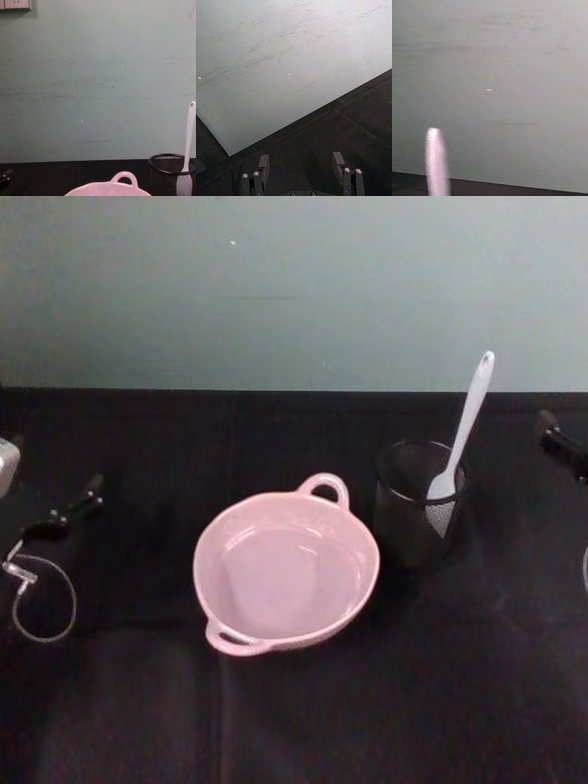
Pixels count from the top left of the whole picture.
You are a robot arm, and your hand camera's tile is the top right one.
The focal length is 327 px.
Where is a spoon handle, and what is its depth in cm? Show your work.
Pixel: (439, 191)
Edges: (429, 194), (450, 192)
Size in the image = √((450 − 429)² + (194 − 192)²) = 21 px
Physical size ≈ 1.3 cm
Distance = focal length × physical size ÷ size in the image = 327 × 1.3 ÷ 21 = 20.2 cm
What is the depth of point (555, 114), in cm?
77.4
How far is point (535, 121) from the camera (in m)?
0.798
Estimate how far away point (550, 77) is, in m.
0.738
